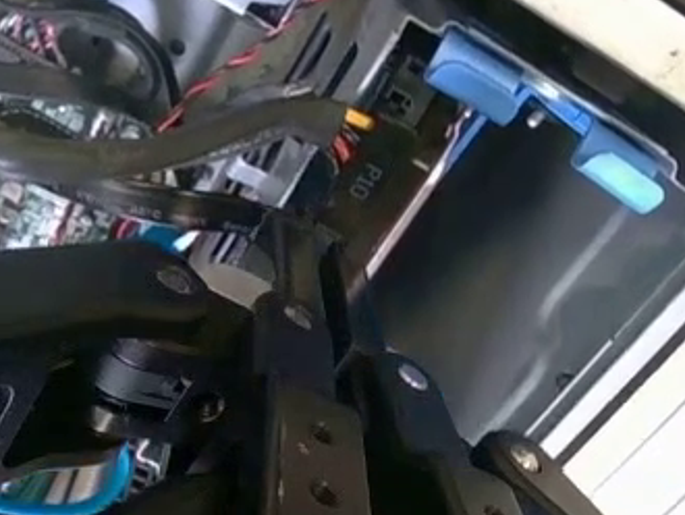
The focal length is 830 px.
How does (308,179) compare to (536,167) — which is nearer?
(308,179)

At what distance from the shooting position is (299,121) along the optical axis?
0.483ft

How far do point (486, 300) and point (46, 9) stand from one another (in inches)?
6.47

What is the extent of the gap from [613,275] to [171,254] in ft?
0.345

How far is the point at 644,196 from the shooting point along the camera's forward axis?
150 millimetres

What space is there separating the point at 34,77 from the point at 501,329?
0.174 m

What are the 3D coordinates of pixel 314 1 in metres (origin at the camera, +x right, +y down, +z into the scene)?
(-0.007, -0.059, 0.193)

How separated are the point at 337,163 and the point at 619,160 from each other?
0.050 meters

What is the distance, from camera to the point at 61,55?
0.270 m

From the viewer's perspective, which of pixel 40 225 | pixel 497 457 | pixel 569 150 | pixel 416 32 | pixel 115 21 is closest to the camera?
pixel 497 457

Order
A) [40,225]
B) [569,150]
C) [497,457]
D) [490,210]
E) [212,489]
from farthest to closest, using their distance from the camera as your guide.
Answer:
[40,225] → [490,210] → [569,150] → [497,457] → [212,489]

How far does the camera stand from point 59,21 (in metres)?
0.261

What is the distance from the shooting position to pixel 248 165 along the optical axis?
8.11 inches

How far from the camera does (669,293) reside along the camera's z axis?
0.158m

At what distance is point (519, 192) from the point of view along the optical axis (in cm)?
23.4

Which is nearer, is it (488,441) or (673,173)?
(488,441)

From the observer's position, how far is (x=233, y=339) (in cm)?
11.4

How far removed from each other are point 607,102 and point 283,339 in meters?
0.078

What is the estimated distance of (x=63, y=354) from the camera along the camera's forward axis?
96 millimetres

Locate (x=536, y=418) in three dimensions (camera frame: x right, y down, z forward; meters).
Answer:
(0.041, 0.034, 0.177)

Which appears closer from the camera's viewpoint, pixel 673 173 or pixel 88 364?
pixel 88 364

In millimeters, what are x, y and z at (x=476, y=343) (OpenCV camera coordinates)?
(34, 23, 216)

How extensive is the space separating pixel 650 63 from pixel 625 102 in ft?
0.061
